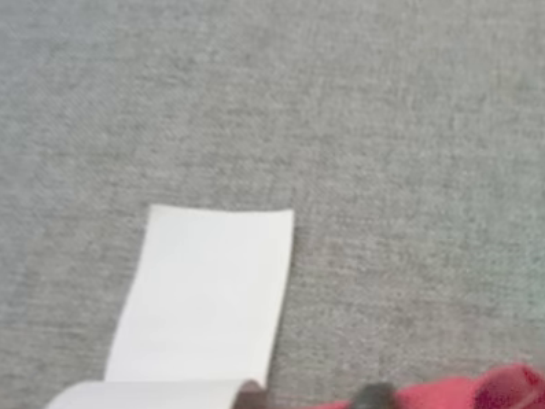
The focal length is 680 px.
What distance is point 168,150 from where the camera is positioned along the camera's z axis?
143mm

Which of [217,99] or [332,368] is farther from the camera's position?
[217,99]

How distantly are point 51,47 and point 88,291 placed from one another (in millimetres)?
67

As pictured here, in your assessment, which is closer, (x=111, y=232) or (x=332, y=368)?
(x=332, y=368)

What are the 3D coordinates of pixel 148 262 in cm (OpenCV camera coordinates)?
(-2.0, 1.0, 12.6)

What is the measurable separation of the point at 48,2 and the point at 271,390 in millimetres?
114

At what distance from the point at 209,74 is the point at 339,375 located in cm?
7.5

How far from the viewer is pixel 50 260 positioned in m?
0.13

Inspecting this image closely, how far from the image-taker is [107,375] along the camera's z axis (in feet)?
0.37

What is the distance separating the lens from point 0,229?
0.452 feet

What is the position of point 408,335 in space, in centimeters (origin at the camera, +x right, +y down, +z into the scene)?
(2.1, 2.1, 10.7)

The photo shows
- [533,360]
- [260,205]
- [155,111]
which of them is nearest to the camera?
[533,360]

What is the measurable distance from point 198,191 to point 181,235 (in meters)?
0.01

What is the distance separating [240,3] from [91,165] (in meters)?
0.05

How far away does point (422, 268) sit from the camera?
11.5cm

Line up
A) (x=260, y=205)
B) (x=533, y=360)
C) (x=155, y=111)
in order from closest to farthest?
(x=533, y=360), (x=260, y=205), (x=155, y=111)

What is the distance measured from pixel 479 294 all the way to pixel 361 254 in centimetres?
2.2

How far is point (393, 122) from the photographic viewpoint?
0.451 feet

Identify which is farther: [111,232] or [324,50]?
[324,50]

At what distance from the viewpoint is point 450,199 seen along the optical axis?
12.3 cm

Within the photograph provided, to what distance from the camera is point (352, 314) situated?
11.2cm

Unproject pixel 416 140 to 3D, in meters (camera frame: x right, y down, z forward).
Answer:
(0.027, -0.013, 0.133)

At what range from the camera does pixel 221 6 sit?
17.1 centimetres
